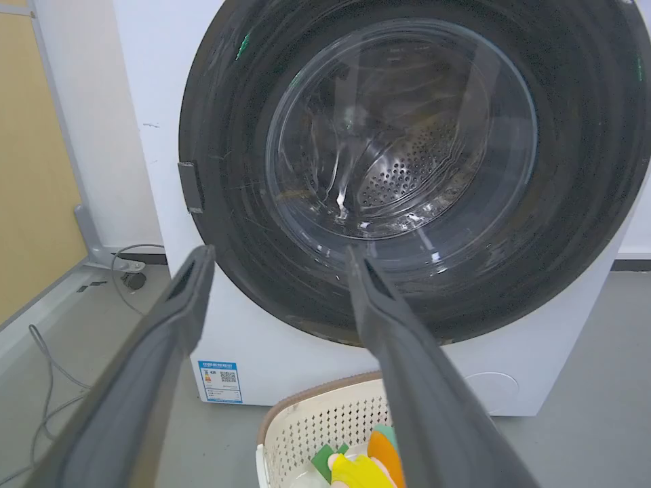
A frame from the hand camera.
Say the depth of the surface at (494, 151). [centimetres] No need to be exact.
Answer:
About 42 centimetres from the camera.
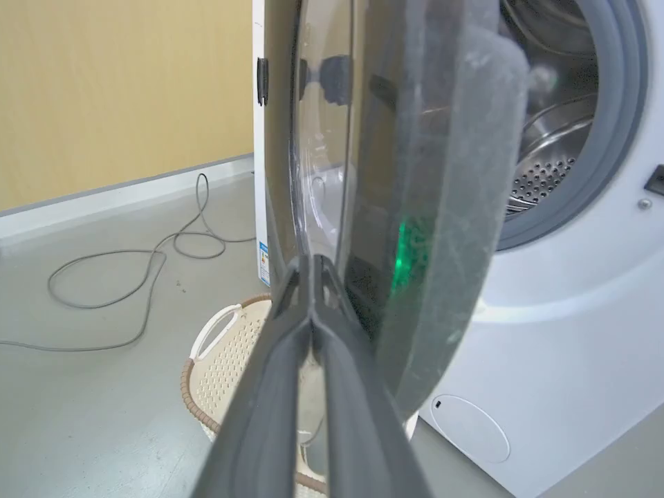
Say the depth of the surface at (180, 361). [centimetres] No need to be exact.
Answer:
About 63 centimetres from the camera.
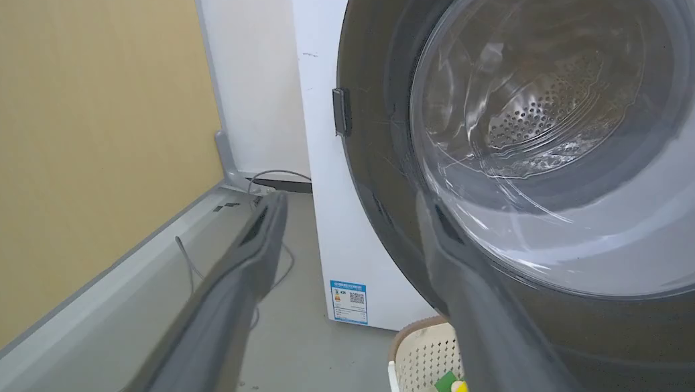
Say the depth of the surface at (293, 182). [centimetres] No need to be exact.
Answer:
About 120 centimetres from the camera.
